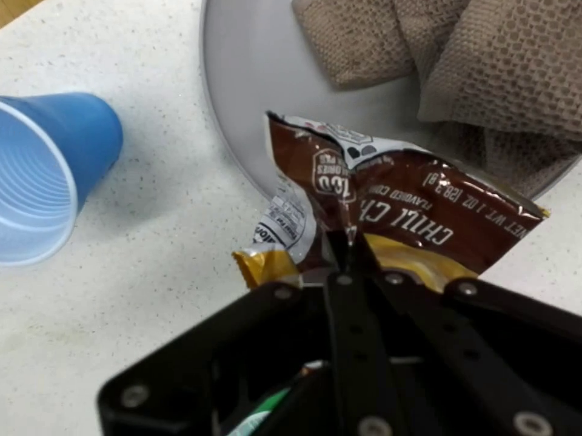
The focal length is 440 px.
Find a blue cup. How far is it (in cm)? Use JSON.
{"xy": [5, 158], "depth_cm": 28.6}
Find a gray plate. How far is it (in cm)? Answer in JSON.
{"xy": [264, 76], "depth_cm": 29.8}
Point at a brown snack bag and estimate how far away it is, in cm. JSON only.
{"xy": [442, 221], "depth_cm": 16.5}
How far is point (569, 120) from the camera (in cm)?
21.5
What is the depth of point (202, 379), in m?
0.088
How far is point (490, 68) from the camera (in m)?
0.225
